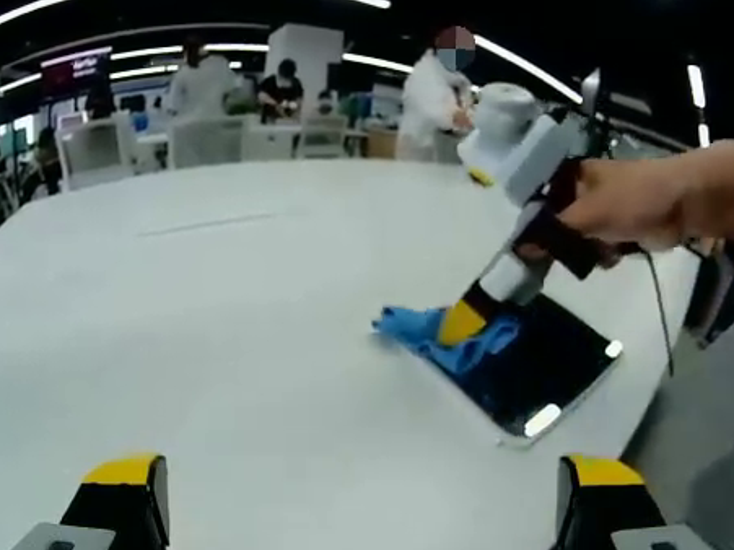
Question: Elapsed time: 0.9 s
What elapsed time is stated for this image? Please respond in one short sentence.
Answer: The stated elapsed time is 0.9 s.

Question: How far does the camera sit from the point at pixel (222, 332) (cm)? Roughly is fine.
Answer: around 28 centimetres

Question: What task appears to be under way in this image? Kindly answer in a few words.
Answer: Wiping a dark flat object.

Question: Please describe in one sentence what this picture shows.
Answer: A hand holds a yellow-tipped gripper device that presses a blue cloth against a dark, flat, rectangular object on a white table, with people and chairs visible in the background of a large room.

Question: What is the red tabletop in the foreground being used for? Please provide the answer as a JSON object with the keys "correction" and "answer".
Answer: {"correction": "The tabletop is white, not red.", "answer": "It supports a dark, flat, rectangular object."}

